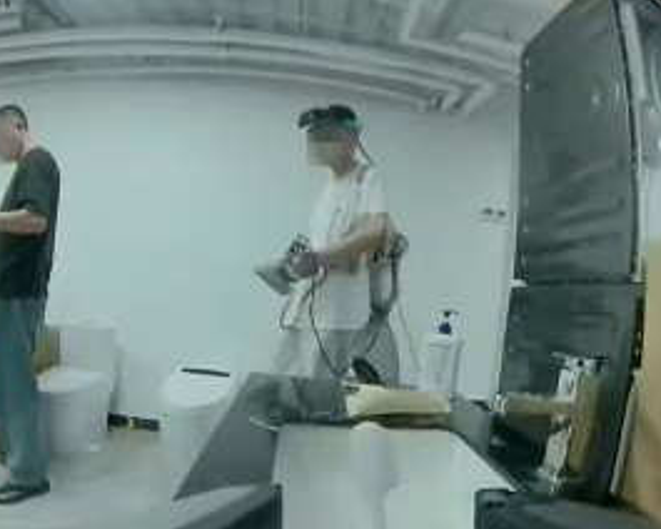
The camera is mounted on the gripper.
Say the depth of point <78, 51>. Report lengths in feet. Answer in JSON.
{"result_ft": 7.0}
What is the true 3D distance from point <542, 452> to point <602, 93>? Report lengths in feet. Answer in JSON.
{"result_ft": 2.7}
hey which is further back, point <492, 53> or point <145, 160>
Answer in JSON.
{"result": "point <145, 160>"}
How far is point <178, 400> from me, looking through this camera? Report lengths in feet. Answer in JSON.
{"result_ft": 5.9}
